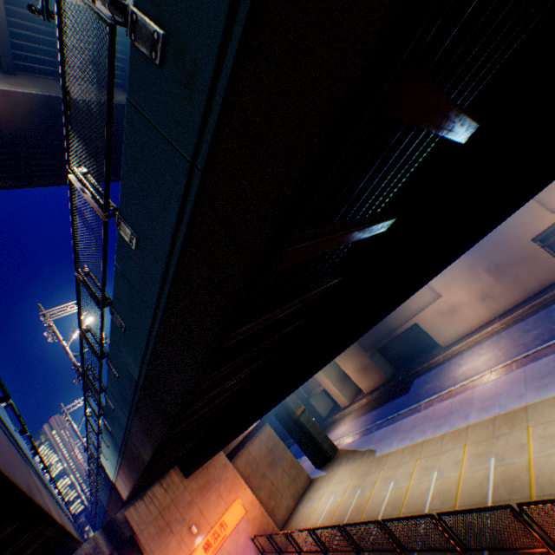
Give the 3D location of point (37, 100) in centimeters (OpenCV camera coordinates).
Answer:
(-986, -729, 1141)

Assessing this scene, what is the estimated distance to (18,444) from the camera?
470 cm

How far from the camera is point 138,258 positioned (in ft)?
14.3

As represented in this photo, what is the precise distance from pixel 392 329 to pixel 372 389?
8704 millimetres

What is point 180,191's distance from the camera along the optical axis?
10.3 feet

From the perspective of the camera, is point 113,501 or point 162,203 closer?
point 162,203

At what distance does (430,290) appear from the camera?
26.0 m

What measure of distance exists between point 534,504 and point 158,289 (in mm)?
9724

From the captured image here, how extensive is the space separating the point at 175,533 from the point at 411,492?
1398 centimetres

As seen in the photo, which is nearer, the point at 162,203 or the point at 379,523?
the point at 162,203

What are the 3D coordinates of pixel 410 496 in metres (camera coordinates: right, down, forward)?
(6.43, 10.58, 13.41)

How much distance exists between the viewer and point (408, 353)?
3123cm

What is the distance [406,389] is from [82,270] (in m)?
27.6

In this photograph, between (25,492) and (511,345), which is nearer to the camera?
(25,492)

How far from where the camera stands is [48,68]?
39.8 ft

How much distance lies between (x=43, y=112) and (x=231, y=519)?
2476 centimetres

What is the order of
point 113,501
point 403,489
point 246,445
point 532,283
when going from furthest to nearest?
1. point 246,445
2. point 532,283
3. point 113,501
4. point 403,489

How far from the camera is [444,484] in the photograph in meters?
12.4

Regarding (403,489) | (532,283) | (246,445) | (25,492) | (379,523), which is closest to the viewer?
(25,492)

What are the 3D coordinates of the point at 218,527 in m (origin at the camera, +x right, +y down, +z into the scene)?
(-3.73, 15.95, 17.69)

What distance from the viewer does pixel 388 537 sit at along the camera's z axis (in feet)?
32.3

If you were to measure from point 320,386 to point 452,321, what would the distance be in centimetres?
2012

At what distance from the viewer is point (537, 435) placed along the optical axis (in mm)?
10766
